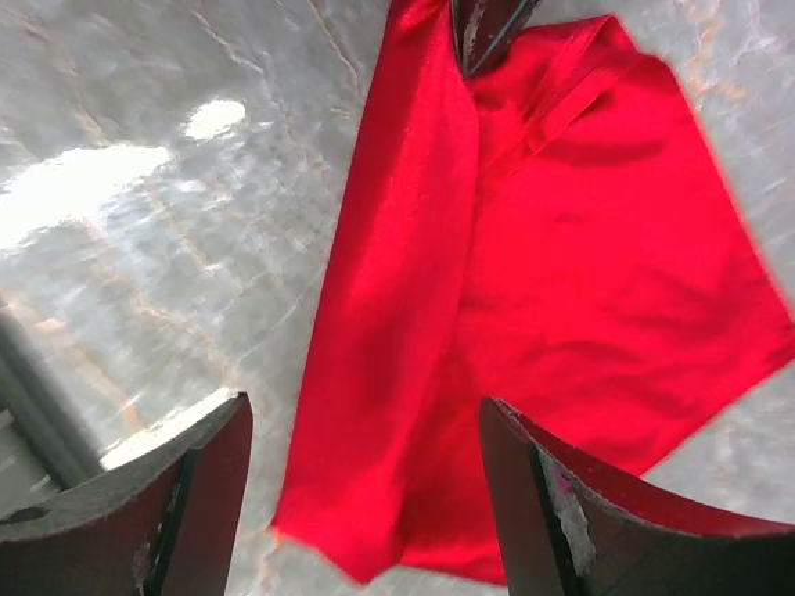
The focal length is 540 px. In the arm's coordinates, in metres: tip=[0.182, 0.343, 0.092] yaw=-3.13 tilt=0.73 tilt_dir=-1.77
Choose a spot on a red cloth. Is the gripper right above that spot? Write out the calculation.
Red cloth: at (545, 252)
Where the gripper would land: (333, 359)
Gap right in the image ≈ 0.094 m
Gap up in the image ≈ 0.041 m
Image right, in the arm's axes = (cos(yaw), sin(yaw)) = (cos(-3.13), sin(-3.13)) = (-1.000, -0.012)
Image up, in the arm's axes = (-sin(yaw), cos(yaw)) = (0.012, -1.000)
Move = gap right × image right + gap up × image up = 0.094 × (-1.000, -0.012) + 0.041 × (0.012, -1.000) = (-0.094, -0.042) m
Goal = tip + move = (0.182, 0.343) + (-0.094, -0.042) = (0.088, 0.301) m
Length of the move = √((-0.094)² + (-0.042)²) = 0.103 m
Lined up (within 0.02 m)? 0.103 ≥ 0.02, so no
